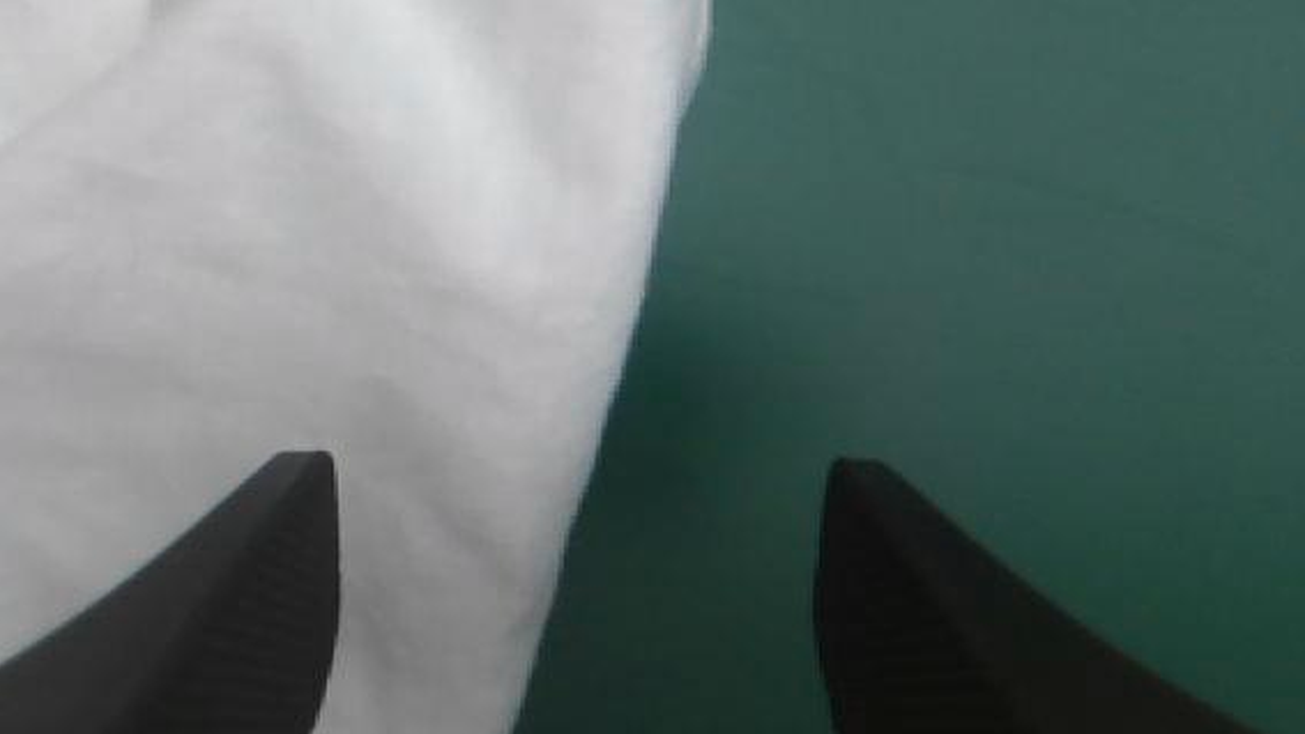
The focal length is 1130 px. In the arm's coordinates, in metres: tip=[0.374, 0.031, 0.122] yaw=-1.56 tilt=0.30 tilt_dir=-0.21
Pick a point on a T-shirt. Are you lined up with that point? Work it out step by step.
T-shirt: pixel (247, 247)
Spot straight below the gripper: (558, 449)
Gap right in the image ≈ -0.042 m
Gap up in the image ≈ 0.028 m
Image right, in the arm's axes = (cos(yaw), sin(yaw)) = (cos(-1.56), sin(-1.56)) = (0.011, -1.000)
Image up, in the arm's axes = (-sin(yaw), cos(yaw)) = (1.000, 0.011)
Move = gap right · image right + gap up · image up = -0.042 · (0.011, -1.000) + 0.028 · (1.000, 0.011) = (0.028, 0.042) m
New position = tip + move = (0.374, 0.031) + (0.028, 0.042) = (0.402, 0.073) m
Length of the move = √(0.028² + 0.042²) = 0.050 m
Lined up (within 0.02 m)? 0.050 ≥ 0.02, so no
